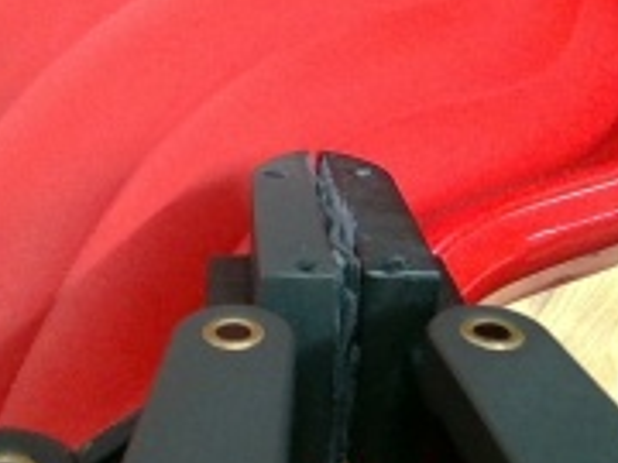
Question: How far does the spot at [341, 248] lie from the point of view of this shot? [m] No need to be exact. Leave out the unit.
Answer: 0.09

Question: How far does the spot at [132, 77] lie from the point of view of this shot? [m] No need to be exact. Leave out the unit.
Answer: 0.11

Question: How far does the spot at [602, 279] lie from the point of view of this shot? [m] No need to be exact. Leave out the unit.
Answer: 0.53

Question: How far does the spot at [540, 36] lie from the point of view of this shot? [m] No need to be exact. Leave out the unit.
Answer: 0.16

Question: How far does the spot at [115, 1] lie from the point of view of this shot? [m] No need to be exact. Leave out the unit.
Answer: 0.11

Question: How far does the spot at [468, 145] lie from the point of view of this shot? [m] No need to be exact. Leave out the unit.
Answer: 0.14

